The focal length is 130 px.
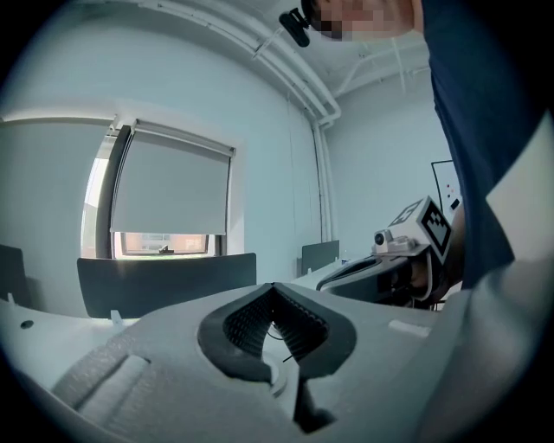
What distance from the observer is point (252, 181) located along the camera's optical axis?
0.86 metres

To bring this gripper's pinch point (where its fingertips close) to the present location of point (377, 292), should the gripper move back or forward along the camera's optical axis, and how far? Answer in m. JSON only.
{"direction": "back", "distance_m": 0.019}

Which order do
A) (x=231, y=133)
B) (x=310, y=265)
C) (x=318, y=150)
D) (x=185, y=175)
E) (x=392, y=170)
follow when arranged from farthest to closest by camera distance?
(x=318, y=150), (x=392, y=170), (x=310, y=265), (x=231, y=133), (x=185, y=175)

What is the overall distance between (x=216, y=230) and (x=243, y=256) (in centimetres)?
32.9

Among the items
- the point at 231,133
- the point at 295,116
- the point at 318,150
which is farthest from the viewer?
the point at 318,150

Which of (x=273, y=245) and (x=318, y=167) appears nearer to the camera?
(x=273, y=245)

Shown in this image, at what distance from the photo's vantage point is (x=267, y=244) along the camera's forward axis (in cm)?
89.6

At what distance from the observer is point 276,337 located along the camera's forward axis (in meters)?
0.36

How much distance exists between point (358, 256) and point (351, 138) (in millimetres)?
1635

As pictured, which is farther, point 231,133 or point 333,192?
point 333,192

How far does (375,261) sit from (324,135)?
222.9cm

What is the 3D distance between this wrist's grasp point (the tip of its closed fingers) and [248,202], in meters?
0.75

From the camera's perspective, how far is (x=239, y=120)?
834 mm

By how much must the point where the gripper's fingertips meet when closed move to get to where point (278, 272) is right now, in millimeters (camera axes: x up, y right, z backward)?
(-341, 8, -831)

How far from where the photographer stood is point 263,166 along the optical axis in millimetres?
949

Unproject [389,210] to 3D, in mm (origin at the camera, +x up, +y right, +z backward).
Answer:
(115, 1313, -1228)

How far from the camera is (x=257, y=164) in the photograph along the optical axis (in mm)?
906

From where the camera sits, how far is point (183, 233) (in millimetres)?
691

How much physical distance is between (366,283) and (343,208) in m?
1.70

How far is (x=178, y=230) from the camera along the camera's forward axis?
67.3cm

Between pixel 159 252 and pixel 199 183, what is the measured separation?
63.9cm

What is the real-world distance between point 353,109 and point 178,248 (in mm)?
2882

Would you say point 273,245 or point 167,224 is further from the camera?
point 273,245

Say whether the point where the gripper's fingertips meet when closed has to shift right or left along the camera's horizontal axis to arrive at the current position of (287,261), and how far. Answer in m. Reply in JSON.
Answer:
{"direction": "right", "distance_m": 0.087}

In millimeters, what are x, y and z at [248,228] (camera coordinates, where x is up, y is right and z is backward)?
(-51, -172, -789)

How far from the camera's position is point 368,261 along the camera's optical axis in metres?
0.15

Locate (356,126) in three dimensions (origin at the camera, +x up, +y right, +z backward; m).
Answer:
(1.374, 1.169, -1.489)
